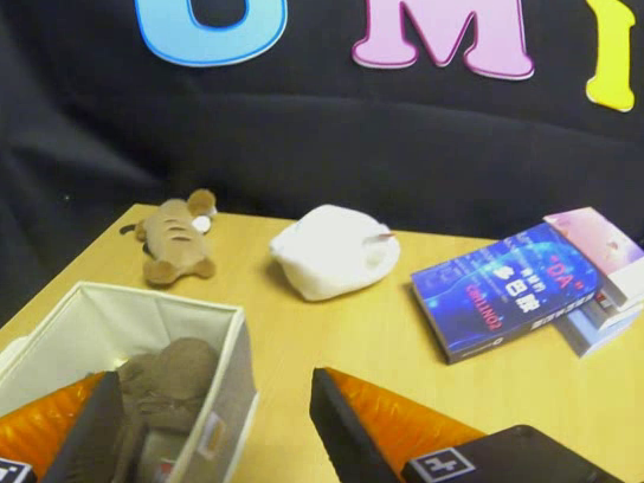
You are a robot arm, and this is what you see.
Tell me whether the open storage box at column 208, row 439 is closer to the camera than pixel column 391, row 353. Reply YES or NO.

YES

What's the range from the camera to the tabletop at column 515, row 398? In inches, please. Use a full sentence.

Relative to the camera, the tabletop at column 515, row 398 sits at a depth of 16.5 inches.

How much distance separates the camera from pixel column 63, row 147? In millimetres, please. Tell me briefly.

Pixel column 63, row 147 is at a depth of 761 millimetres.

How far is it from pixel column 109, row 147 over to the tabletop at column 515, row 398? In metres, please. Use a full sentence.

The distance of pixel column 109, row 147 from the tabletop at column 515, row 398 is about 0.950 metres.

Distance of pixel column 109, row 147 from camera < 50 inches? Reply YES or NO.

YES

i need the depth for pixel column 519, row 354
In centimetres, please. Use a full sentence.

In this image, the depth of pixel column 519, row 354 is roughly 48.3 centimetres.

